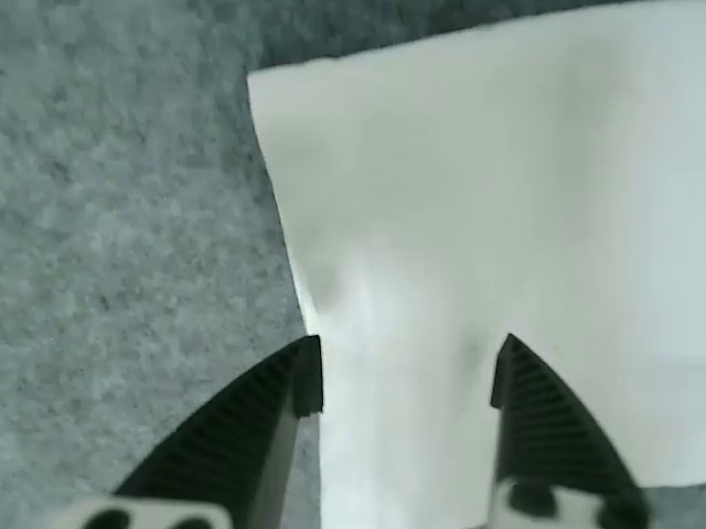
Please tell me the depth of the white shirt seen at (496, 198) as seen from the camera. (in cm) It's 13.3 centimeters away.
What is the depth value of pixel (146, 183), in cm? Roughly 12.8 centimeters from the viewpoint.
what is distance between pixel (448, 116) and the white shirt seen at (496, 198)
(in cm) I get 2.6 centimeters.
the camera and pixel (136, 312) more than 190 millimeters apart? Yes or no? No
